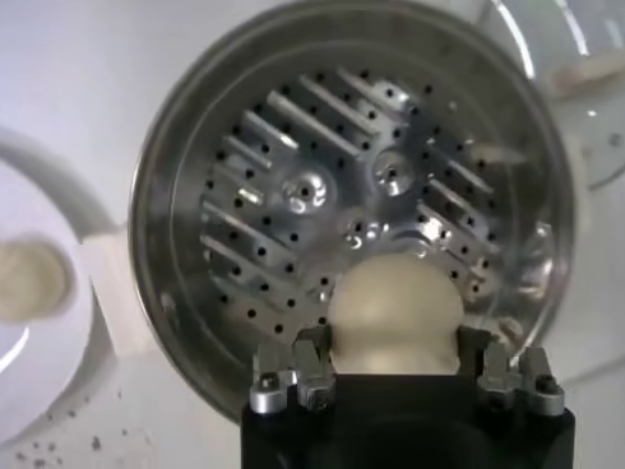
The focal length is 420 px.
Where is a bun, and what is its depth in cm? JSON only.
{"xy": [397, 316], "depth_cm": 22.1}
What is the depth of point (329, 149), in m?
0.326
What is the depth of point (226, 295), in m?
0.322
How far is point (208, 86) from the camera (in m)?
0.260
